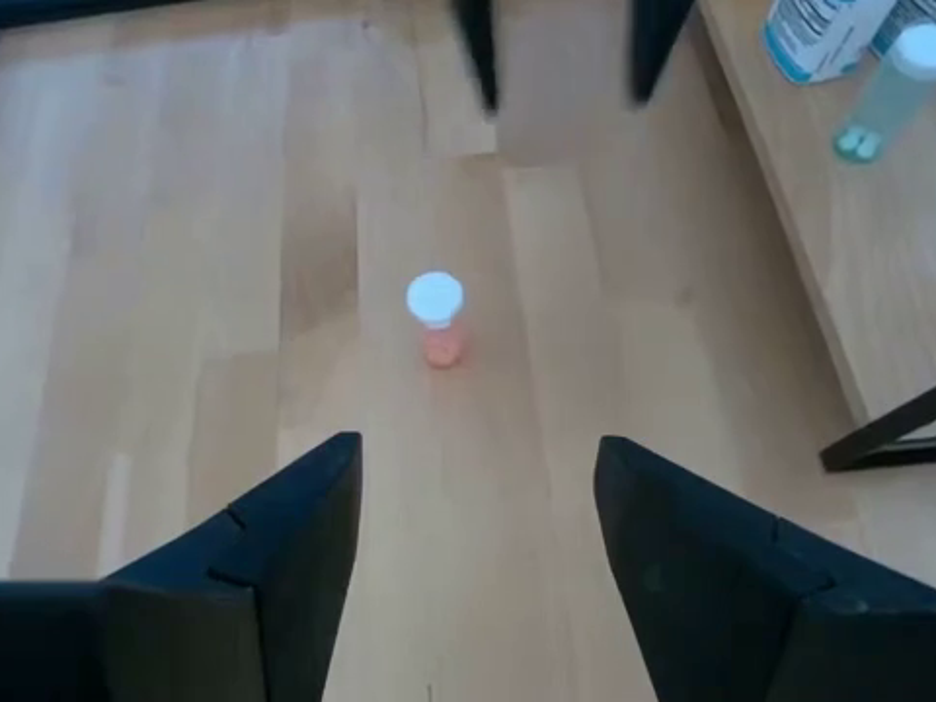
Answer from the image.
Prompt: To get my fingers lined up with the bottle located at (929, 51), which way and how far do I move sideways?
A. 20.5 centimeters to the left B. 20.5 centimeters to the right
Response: B

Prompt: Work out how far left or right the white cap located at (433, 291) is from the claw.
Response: 0.7 centimeters to the left.

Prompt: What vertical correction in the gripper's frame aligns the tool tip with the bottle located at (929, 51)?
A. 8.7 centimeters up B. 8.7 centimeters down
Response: A

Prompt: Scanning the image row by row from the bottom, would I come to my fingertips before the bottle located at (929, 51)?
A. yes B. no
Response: A

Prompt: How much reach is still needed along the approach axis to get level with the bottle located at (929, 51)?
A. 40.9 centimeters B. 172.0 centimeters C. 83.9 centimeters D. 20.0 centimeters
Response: D

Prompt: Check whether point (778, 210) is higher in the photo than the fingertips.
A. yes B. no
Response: A

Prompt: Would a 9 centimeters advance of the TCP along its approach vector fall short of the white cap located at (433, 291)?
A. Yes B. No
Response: A

